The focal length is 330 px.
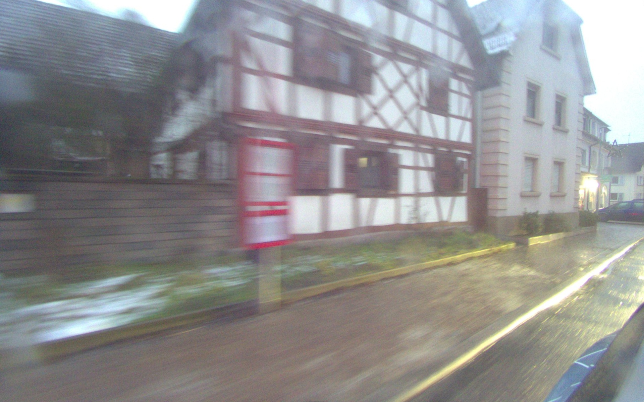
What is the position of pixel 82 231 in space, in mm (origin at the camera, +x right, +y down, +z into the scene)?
(-3517, 495, 4985)

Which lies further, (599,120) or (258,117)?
(599,120)

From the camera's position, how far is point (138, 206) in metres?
5.36

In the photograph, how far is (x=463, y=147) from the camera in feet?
33.8

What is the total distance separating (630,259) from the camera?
8.77m

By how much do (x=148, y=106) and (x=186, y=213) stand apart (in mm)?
1893

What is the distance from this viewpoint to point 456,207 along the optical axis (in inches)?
398

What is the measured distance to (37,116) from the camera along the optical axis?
465 centimetres

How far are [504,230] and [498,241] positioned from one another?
6.67 feet

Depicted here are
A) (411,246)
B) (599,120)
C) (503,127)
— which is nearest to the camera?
(411,246)

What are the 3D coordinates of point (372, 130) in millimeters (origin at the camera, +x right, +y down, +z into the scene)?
(1319, -1542, 7974)

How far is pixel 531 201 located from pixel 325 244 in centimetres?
957

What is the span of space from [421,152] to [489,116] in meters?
3.98

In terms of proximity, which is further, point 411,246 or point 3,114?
point 411,246

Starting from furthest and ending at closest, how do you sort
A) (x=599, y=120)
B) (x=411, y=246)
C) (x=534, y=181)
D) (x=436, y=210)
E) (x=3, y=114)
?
1. (x=599, y=120)
2. (x=534, y=181)
3. (x=436, y=210)
4. (x=411, y=246)
5. (x=3, y=114)

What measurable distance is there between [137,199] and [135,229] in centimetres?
47

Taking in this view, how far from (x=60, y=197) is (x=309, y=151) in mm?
4236

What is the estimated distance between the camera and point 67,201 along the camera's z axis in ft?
16.0

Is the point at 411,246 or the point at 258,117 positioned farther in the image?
the point at 411,246

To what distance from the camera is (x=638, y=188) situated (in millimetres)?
48316

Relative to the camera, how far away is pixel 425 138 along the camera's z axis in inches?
359

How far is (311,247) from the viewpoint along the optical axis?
6757mm

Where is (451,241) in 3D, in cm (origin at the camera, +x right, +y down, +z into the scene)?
(335, 105, 830)
